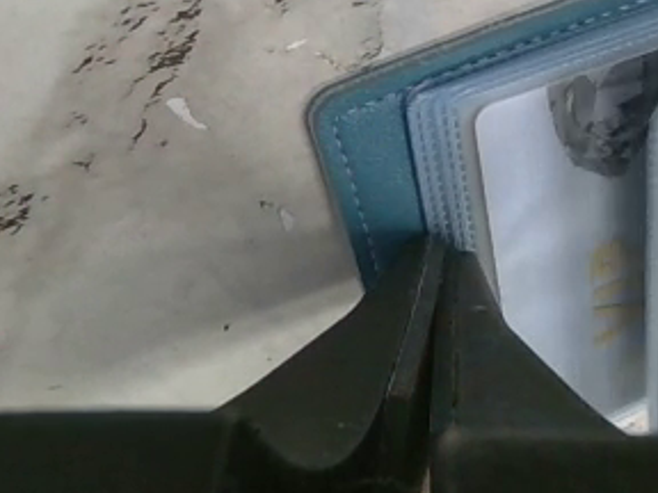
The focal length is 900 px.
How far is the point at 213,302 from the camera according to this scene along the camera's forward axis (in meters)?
0.145

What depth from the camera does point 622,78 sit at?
5.21 inches

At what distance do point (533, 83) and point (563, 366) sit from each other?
0.064 metres

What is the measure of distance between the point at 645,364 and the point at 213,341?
88mm

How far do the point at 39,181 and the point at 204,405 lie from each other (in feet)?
0.177

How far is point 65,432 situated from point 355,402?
1.99 inches

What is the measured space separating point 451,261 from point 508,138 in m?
0.021

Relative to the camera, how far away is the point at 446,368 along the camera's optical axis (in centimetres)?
9.3

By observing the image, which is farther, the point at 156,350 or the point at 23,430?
the point at 156,350

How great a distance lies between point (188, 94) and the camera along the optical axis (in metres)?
0.121

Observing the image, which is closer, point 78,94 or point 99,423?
point 99,423

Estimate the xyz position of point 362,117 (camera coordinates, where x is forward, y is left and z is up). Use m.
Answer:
(0.129, -0.005, 0.019)

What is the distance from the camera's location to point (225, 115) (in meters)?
0.125

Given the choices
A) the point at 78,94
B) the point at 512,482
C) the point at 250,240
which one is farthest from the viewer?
the point at 250,240

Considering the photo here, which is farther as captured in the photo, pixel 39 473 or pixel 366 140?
pixel 366 140

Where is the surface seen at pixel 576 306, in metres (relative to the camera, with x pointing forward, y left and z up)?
(0.160, -0.045, -0.011)

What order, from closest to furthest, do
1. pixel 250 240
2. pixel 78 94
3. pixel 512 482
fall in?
pixel 512 482 → pixel 78 94 → pixel 250 240

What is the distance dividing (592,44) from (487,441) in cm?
10.9

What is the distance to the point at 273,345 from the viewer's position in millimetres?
156

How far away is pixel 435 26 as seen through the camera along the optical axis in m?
0.126

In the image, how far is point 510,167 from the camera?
136 mm

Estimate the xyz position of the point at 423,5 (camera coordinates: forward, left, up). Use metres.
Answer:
(0.123, -0.013, 0.034)

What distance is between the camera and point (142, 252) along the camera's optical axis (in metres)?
0.135
